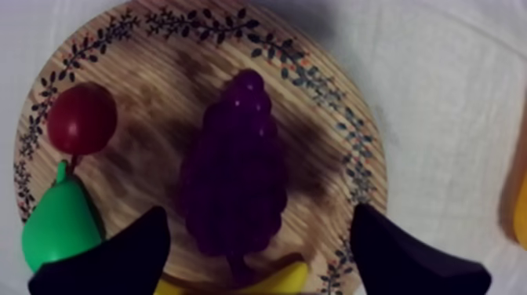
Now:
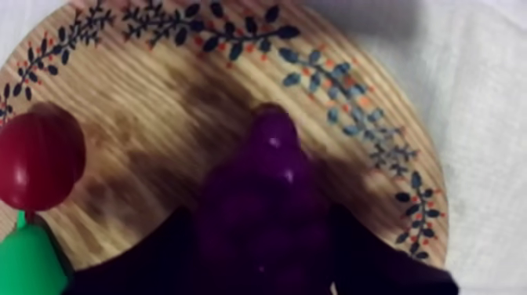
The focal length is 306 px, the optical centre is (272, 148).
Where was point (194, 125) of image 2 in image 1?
[196, 88]
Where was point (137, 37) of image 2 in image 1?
[156, 33]
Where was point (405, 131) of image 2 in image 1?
[334, 79]
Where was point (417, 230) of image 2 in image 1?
[357, 152]
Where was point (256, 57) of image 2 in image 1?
[233, 41]
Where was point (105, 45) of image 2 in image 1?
[134, 39]
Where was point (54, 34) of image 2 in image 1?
[94, 34]
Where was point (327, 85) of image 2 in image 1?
[279, 54]
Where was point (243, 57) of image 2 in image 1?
[225, 41]
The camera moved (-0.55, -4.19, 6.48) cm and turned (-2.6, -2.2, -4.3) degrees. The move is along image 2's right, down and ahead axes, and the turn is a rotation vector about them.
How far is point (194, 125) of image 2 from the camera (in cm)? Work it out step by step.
In image 1: (196, 88)
Lens distortion: small
Without the rotation = (196, 88) rotated by (2.6, 2.2, 4.3) degrees = (213, 69)
Disparity in y = 69 - 125 = -56 px
Pixels from centre = 69 - 148 = -79 px
Depth = (focal length × move down - pixels from centre × move ahead) / disparity = (306 × (-4.19) - (-79) × 6.48) / (-56) = (-1282.14 - (-511.92)) / (-56) = -770.22 / (-56) = 13.8 cm
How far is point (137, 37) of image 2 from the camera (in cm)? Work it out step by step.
In image 1: (156, 33)
Lens distortion: too large to triangulate
Estimated depth ≈ 11.6 cm
